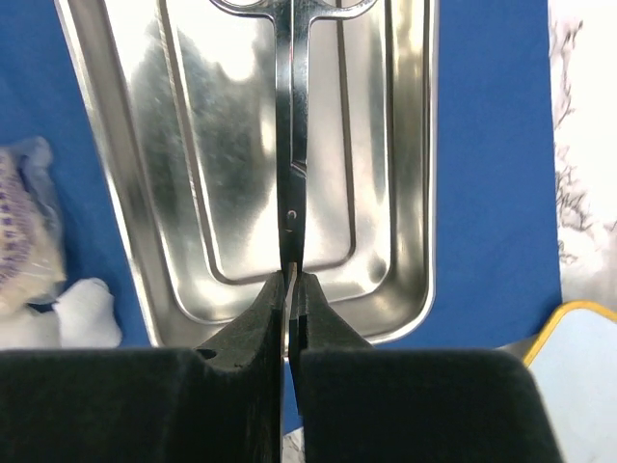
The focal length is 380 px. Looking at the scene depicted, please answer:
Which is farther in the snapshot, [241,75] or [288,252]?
[241,75]

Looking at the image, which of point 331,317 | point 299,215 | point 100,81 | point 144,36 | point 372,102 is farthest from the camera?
point 372,102

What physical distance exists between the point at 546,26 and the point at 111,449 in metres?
0.294

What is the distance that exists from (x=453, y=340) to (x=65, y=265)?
261 mm

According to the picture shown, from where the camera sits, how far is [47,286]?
185mm

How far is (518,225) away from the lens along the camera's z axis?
26.9 centimetres

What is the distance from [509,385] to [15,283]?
214 millimetres

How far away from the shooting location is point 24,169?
18.5 cm

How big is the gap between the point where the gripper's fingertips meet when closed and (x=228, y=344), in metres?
0.071

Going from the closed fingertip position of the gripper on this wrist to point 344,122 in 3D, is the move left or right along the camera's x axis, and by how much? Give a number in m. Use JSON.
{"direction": "right", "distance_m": 0.027}

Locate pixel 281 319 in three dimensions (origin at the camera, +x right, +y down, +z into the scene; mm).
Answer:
(-7, 22, 97)

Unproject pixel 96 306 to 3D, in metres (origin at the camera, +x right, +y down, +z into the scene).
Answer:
(-0.113, 0.039, 0.200)

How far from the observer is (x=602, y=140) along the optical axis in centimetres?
27.1

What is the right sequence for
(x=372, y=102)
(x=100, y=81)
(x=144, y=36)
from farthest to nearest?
(x=372, y=102)
(x=144, y=36)
(x=100, y=81)

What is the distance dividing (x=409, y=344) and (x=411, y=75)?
0.186 meters

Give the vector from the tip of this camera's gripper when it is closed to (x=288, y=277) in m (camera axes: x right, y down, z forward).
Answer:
(-0.001, -0.003, -0.013)

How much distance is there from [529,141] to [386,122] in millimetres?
105

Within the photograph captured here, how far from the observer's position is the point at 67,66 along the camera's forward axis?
0.603ft

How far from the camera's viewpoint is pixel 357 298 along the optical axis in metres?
0.259

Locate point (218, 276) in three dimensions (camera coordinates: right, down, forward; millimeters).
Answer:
(-57, 27, 237)

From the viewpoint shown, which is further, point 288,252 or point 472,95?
point 472,95

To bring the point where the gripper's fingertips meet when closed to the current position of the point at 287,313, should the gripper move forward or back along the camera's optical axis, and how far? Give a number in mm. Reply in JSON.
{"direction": "back", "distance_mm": 48}

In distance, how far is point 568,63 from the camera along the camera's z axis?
0.809 feet

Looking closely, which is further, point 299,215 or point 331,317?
point 299,215

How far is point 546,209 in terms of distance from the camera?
27.0 cm

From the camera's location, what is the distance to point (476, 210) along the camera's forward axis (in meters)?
0.259

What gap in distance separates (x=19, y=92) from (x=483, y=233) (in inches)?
11.18
